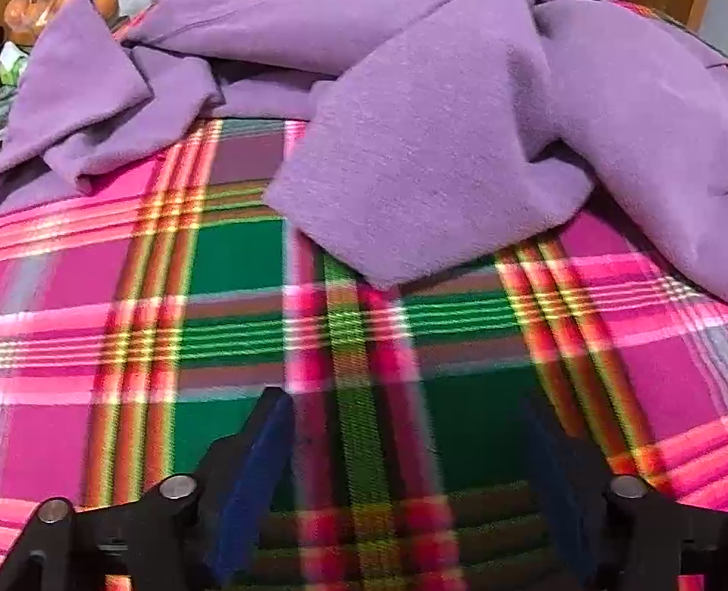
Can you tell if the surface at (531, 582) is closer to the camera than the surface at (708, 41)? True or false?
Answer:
True
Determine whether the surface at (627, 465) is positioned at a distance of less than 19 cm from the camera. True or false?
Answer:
True
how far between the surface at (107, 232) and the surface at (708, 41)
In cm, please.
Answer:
153.4 cm
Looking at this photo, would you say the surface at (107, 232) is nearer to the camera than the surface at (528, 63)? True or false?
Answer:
False
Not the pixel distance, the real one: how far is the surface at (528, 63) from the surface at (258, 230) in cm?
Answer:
11.9 cm
